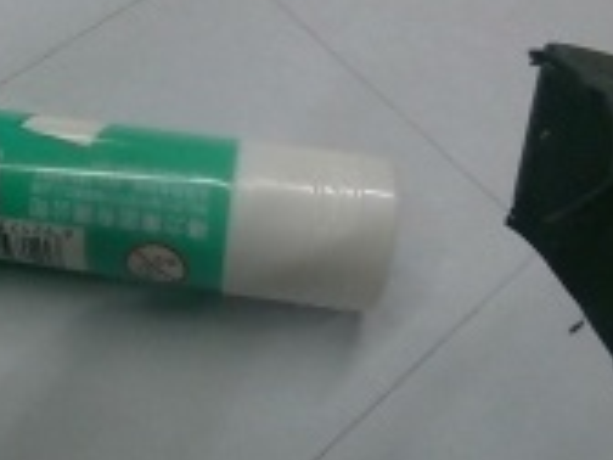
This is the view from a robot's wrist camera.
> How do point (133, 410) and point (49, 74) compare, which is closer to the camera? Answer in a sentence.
For point (133, 410) versus point (49, 74), closer to the camera is point (133, 410).
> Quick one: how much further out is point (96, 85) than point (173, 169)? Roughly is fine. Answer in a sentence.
In this image, point (96, 85) is behind point (173, 169) by roughly 0.03 m.
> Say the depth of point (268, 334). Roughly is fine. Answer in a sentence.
The range from the camera to point (268, 334) is 0.14 m.
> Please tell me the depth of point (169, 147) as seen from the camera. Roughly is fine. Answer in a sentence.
The distance between the lens and point (169, 147) is 0.13 m.
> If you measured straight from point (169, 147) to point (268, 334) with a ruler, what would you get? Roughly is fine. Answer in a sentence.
The real-world distance between point (169, 147) and point (268, 334) is approximately 0.04 m.
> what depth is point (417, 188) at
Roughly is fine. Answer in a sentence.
The distance from the camera to point (417, 188) is 0.16 m.
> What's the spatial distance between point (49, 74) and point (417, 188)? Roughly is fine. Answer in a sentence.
The vector from point (49, 74) to point (417, 188) has a length of 0.08 m.
